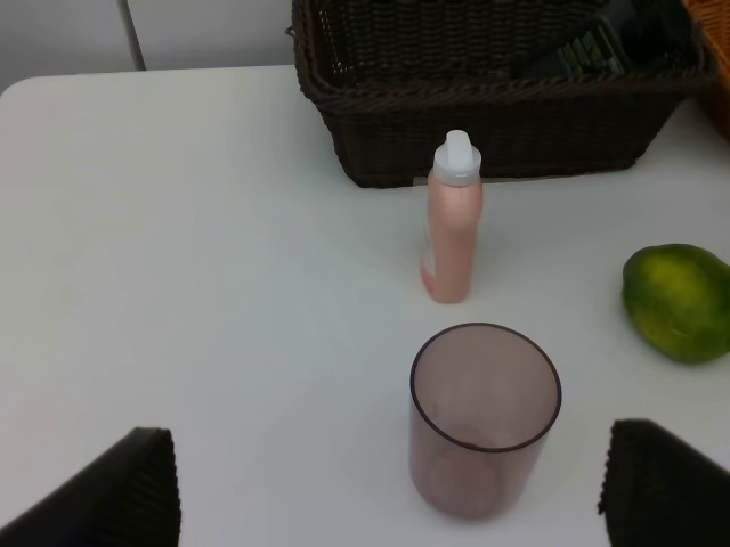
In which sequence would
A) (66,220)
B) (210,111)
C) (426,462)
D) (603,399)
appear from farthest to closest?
(210,111) > (66,220) > (603,399) > (426,462)

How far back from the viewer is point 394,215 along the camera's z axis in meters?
0.526

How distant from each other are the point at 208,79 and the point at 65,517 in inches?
23.57

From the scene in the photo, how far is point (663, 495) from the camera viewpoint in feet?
0.333

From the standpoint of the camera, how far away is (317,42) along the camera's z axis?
0.543m

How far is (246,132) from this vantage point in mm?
589

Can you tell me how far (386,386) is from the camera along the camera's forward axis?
1.406ft

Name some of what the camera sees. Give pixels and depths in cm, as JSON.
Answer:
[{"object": "grey bottle", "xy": [606, 40], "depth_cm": 48.1}]

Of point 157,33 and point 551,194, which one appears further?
point 157,33

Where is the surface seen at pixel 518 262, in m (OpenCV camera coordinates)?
(0.106, -0.011, 0.496)

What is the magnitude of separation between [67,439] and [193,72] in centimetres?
37.2

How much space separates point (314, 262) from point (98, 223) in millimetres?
165

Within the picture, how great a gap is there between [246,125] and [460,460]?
38.6 cm

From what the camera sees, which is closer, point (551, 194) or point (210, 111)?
point (551, 194)

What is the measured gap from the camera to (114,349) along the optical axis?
0.444 metres

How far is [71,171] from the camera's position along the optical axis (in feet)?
1.817

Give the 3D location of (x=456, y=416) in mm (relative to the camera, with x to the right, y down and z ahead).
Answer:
(48, 78, 389)

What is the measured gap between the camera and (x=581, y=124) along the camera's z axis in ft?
1.639
